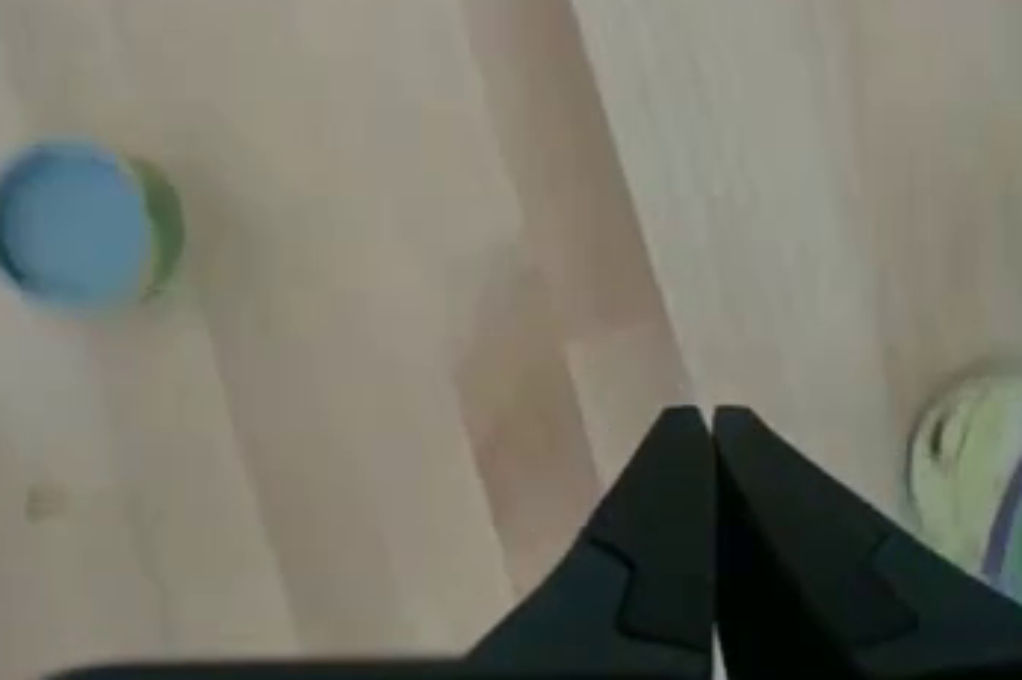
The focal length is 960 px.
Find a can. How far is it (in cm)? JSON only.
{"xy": [84, 214], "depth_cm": 37.3}
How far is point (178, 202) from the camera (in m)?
0.399
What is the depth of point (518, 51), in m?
0.398
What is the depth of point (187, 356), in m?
0.399
